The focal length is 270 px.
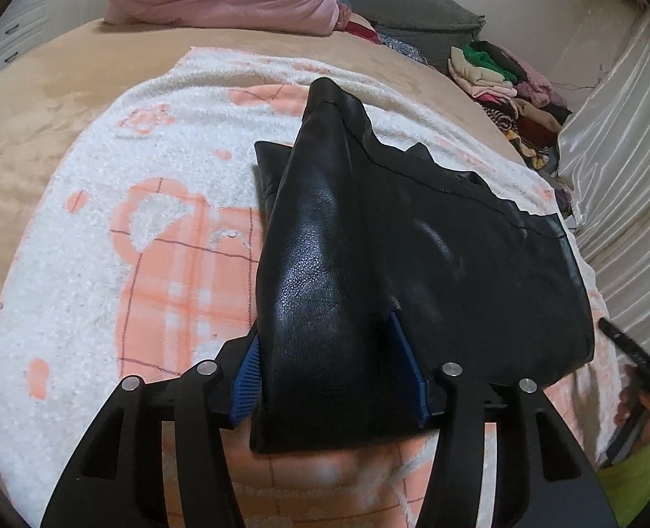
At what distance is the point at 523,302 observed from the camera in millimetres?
209

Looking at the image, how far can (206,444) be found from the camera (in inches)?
1.81

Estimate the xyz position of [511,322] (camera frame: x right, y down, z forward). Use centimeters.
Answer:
(16.1, 5.3, 18.9)

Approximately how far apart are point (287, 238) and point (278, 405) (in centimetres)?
7.1

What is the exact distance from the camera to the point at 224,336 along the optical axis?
0.136 metres

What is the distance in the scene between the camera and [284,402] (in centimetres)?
9.4

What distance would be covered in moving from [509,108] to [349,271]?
1.808 metres

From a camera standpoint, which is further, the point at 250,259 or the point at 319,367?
the point at 250,259

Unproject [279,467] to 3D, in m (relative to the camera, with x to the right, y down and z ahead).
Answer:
(-0.022, 0.099, 0.101)

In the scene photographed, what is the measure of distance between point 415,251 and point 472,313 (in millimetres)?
66

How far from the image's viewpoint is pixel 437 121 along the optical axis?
47.0 centimetres

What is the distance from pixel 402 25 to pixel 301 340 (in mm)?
2020

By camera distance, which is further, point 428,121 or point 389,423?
point 428,121

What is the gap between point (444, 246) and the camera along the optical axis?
18.9 centimetres

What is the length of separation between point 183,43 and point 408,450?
2.377ft

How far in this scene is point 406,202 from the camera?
19.3cm

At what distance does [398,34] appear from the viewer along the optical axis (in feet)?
4.111

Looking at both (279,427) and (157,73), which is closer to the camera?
(279,427)

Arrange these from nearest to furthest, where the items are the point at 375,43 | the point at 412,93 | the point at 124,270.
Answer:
the point at 124,270
the point at 412,93
the point at 375,43

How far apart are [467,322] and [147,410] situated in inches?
7.46

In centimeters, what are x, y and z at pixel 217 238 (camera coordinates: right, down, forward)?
(-7.1, -1.6, 16.8)

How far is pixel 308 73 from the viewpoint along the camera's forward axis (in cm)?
35.7

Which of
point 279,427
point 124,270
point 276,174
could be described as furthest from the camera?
point 276,174
